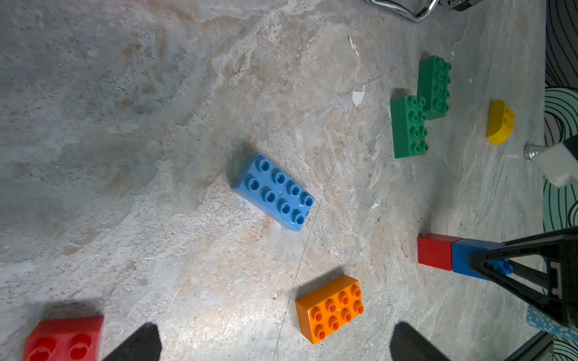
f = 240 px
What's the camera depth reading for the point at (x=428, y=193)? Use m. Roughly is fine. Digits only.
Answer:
0.33
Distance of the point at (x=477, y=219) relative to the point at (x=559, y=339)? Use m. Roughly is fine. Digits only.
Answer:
0.46
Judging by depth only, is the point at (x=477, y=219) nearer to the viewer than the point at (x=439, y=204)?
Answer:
no
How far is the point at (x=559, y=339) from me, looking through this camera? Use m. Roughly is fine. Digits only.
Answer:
0.57
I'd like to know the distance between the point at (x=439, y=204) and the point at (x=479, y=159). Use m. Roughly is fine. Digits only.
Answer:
0.13
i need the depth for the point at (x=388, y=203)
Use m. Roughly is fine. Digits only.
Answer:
0.29
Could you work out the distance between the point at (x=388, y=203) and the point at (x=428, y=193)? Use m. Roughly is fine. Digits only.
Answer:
0.08
